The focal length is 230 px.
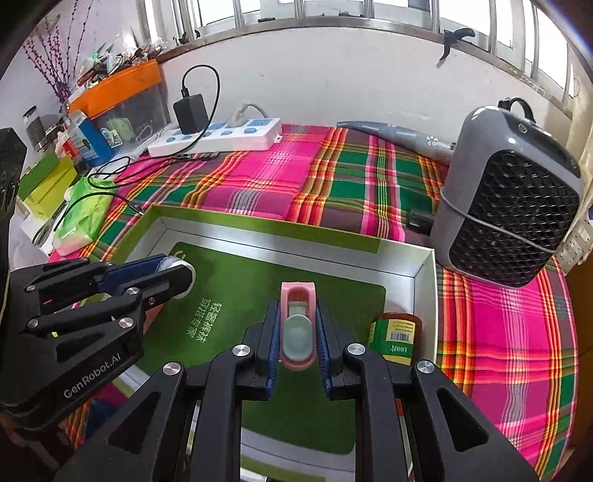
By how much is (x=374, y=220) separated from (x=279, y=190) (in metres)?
0.104

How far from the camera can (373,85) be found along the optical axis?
0.358 meters

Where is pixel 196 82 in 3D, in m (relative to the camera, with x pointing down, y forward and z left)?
(-0.422, 0.425, 0.251)

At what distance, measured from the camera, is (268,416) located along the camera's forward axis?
0.107 m

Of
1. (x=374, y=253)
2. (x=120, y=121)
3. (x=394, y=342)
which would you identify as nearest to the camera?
(x=394, y=342)

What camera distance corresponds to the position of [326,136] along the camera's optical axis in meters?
0.317

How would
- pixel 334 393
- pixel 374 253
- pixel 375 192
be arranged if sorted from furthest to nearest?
pixel 375 192
pixel 374 253
pixel 334 393

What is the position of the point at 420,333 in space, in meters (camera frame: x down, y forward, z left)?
(0.047, 0.107, -0.070)

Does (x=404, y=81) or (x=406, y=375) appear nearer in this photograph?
(x=406, y=375)

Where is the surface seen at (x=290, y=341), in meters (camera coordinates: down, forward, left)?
(0.043, 0.099, 0.002)

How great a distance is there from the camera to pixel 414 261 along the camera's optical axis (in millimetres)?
141

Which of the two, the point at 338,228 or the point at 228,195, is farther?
the point at 228,195

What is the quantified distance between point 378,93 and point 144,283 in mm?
499

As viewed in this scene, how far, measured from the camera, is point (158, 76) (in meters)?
0.384

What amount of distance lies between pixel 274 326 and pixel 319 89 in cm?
48.3

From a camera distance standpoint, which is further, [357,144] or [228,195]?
[357,144]

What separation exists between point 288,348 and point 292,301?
25 mm

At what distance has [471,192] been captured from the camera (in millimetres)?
103

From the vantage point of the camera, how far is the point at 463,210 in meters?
0.113

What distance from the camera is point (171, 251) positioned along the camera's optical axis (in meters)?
0.190

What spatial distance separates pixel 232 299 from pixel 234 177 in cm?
16.4

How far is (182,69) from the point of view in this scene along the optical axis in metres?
0.395

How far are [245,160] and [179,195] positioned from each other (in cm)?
10.0
